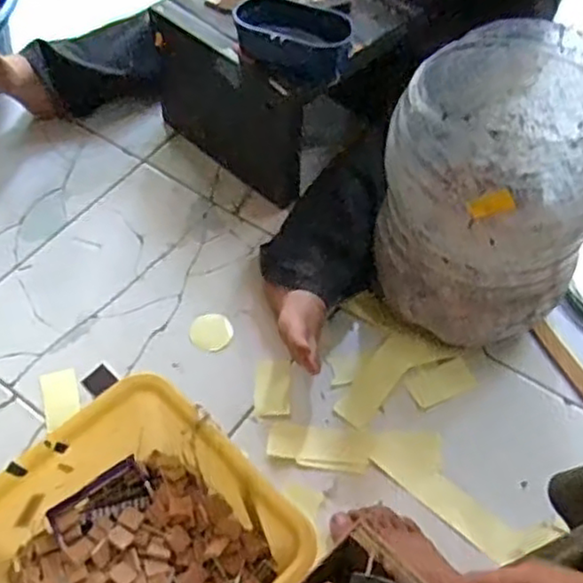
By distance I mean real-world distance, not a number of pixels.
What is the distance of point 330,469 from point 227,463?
161 mm

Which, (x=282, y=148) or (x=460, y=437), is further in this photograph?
(x=282, y=148)

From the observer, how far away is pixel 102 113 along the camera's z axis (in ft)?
3.60

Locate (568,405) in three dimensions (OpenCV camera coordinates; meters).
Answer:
(0.334, 0.137, 0.855)

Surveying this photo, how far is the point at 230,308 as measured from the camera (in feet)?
3.02

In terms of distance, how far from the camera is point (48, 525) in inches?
28.03

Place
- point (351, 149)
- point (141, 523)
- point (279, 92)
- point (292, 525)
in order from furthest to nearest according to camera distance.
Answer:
point (351, 149) → point (279, 92) → point (141, 523) → point (292, 525)

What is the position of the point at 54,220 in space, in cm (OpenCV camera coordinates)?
(-34.2, -10.2, 100.0)

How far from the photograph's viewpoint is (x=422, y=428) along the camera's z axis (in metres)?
0.83

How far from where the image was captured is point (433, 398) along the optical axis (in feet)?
2.79

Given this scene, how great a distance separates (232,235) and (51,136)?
1.130 feet

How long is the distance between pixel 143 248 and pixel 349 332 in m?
0.32

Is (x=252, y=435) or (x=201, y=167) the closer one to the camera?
(x=252, y=435)

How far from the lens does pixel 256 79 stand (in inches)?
35.62

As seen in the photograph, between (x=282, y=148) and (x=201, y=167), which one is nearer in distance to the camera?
(x=282, y=148)

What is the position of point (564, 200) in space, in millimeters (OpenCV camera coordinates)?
(257, -86, 671)

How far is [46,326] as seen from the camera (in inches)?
35.33

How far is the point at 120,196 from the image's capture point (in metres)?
1.03

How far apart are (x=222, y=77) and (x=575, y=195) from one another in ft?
1.61

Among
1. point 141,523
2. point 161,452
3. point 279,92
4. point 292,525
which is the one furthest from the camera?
point 279,92

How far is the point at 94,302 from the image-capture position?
923 millimetres

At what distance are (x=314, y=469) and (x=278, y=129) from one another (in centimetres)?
44.6

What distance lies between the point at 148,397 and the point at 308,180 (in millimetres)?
391
